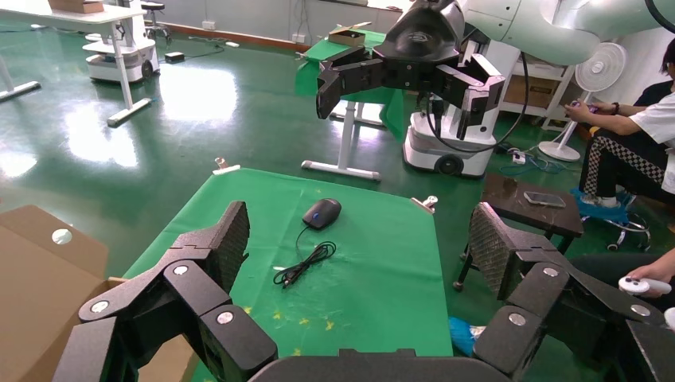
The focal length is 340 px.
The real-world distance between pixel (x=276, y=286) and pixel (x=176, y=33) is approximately four hundred fifty-six centimetres.
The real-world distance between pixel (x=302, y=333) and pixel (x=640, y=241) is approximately two hundred ten centimetres.
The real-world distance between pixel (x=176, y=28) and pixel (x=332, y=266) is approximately four hundred fifty-five centimetres.
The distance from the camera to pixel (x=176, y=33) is four hundred twenty-three centimetres.
